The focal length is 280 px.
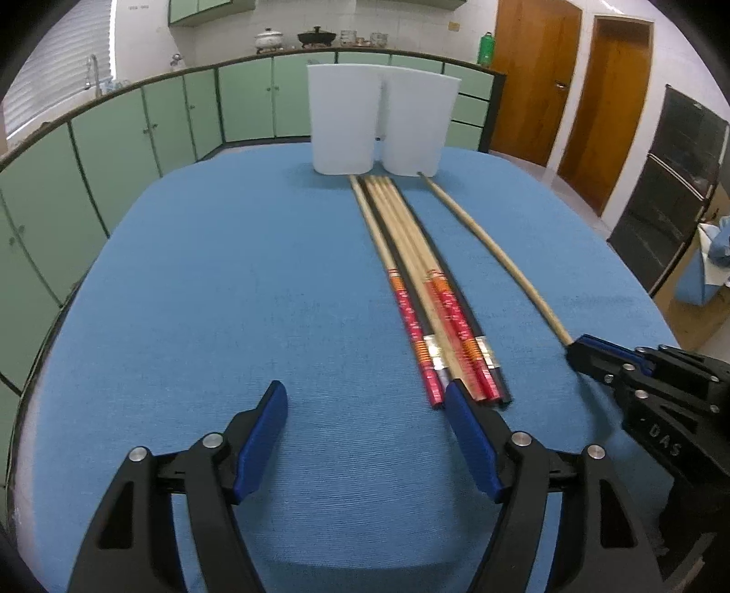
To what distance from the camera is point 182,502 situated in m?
0.08

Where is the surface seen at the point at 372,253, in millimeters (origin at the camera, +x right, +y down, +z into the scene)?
(6, -39, 189)

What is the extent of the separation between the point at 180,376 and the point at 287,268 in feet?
0.31

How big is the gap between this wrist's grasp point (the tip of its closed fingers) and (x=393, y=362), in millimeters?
18

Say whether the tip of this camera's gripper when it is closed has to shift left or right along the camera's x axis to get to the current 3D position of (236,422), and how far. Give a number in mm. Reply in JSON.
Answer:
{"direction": "left", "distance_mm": 44}

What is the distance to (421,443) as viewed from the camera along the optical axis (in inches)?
4.37

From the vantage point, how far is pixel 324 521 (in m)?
0.09

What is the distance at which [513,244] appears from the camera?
8.41 inches

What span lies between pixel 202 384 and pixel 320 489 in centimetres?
7.6

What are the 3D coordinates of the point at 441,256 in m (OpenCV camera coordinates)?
(0.054, -0.037, 0.188)

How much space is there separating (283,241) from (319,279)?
49 mm

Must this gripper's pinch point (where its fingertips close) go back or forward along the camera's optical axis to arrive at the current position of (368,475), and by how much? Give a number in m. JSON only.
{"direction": "back", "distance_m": 0.030}

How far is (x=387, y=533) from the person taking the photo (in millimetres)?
85

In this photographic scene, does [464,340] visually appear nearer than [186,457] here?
No

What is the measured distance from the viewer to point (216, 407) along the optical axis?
0.11 m

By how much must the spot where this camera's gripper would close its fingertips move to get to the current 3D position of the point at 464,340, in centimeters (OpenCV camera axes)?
(5.3, -1.8, 1.1)

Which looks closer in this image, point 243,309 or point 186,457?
point 186,457

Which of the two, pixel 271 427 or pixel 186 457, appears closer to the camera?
pixel 186 457

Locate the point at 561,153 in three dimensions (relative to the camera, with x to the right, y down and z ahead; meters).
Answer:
(1.929, -1.529, 1.890)

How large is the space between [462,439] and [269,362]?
9.5cm

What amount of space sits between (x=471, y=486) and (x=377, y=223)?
18.5 centimetres

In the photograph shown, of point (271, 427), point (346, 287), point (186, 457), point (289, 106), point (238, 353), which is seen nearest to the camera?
point (186, 457)

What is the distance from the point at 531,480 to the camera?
0.05 meters

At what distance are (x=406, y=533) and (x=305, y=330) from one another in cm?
11.0

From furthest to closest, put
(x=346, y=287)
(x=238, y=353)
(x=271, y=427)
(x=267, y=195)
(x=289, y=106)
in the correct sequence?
(x=289, y=106) > (x=267, y=195) > (x=346, y=287) > (x=238, y=353) > (x=271, y=427)

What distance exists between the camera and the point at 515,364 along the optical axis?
0.14m

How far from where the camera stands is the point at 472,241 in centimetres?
20.9
